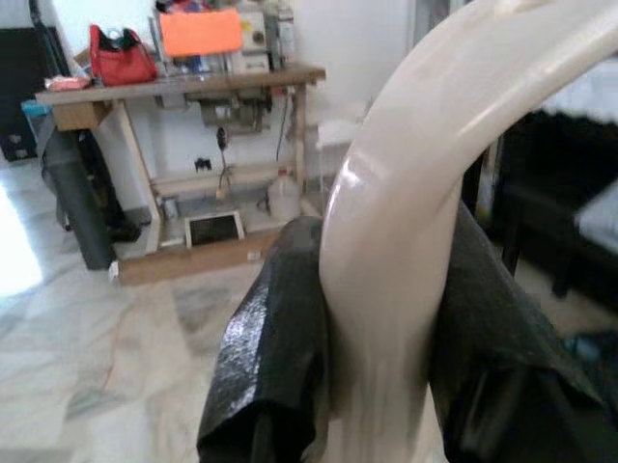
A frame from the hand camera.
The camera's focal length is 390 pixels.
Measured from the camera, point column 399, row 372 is 7 centimetres away.
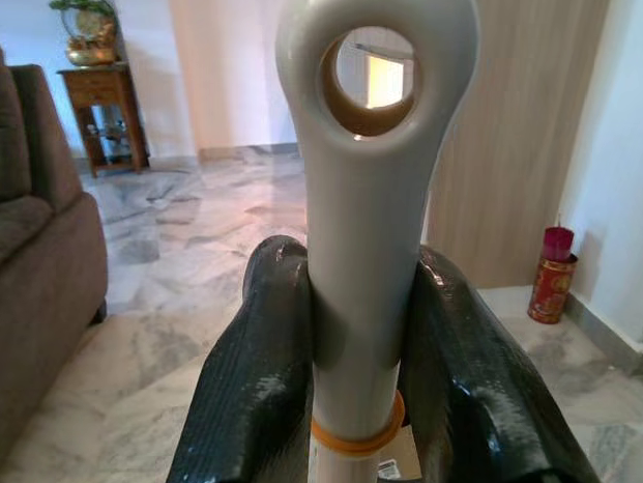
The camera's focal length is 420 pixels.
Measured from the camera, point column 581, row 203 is 119 centimetres away.
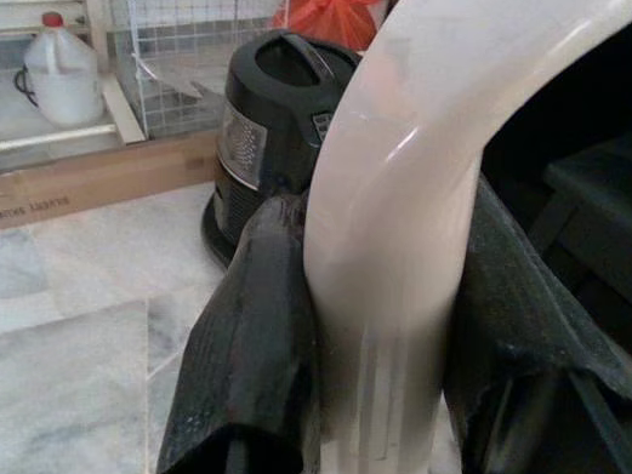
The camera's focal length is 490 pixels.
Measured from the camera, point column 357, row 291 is 6 centimetres away.
